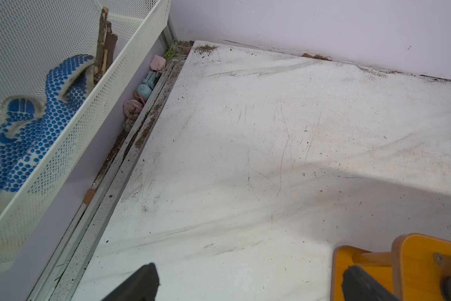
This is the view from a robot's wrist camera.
Input: Along the line the hand is pointing, how far ahead of the fingertips does the blue-dotted glove lie? Answer in a sentence.
Output: The blue-dotted glove is 0.142 metres ahead.
Input: As viewed from the wrist camera, by how much is the blue-dotted glove above or below the gripper's line? Tell me briefly.
Output: A correction of 0.034 metres up.
Input: Could you tell me how far to the left or right the blue-dotted glove is from the fingers? Answer in a sentence.
Output: It's 0.245 metres to the left.
